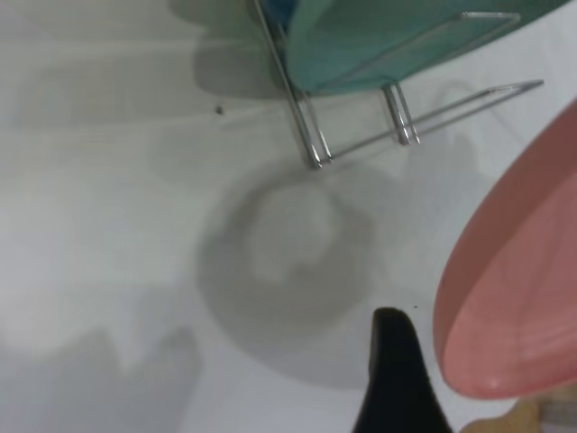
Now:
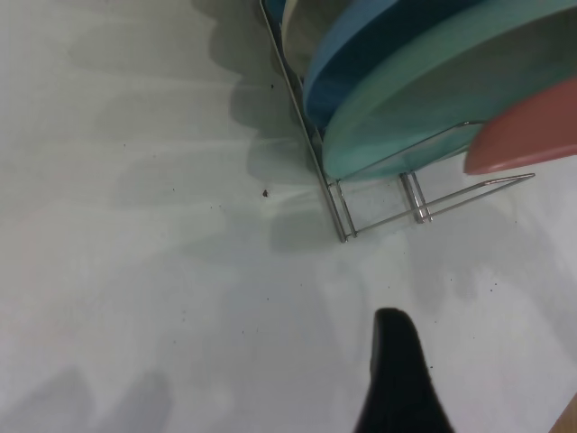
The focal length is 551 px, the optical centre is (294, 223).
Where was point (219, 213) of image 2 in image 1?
[159, 135]
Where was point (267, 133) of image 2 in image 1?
[219, 35]
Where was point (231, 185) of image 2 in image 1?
[173, 100]
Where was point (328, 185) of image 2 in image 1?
[297, 100]
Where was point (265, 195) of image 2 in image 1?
[218, 112]
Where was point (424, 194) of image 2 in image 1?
[410, 110]
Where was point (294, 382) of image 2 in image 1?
[257, 334]
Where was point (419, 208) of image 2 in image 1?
[404, 127]
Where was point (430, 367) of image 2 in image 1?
[414, 307]
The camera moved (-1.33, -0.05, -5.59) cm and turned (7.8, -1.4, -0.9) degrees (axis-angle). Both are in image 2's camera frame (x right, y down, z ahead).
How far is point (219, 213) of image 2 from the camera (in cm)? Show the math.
In image 1: (159, 135)
Lens distortion: small
Corrected for the turn = (159, 135) rotated by (-7.8, 1.4, 0.9) degrees = (176, 209)
Shift in x = 176 − 219 = -43 px
Pixels from centre = 176 − 294 = -118 px
Depth = (focal length × move right − pixels from centre × move ahead) ÷ shift = (551 × (-1.33) − (-118) × (-5.59)) ÷ (-43) = (-732.83 − 659.62) ÷ (-43) = -1392.45 ÷ (-43) = 32.4 cm
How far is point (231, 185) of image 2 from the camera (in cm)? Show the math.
In image 1: (173, 100)
Lens distortion: small
Corrected for the turn = (173, 100) rotated by (-7.8, 1.4, 0.9) degrees = (191, 176)
Shift in x = 191 − 231 = -40 px
Pixels from centre = 191 − 294 = -103 px
Depth = (focal length × move right − pixels from centre × move ahead) ÷ shift = (551 × (-1.33) − (-103) × (-5.59)) ÷ (-40) = (-732.83 − 575.77) ÷ (-40) = -1308.6 ÷ (-40) = 32.7 cm
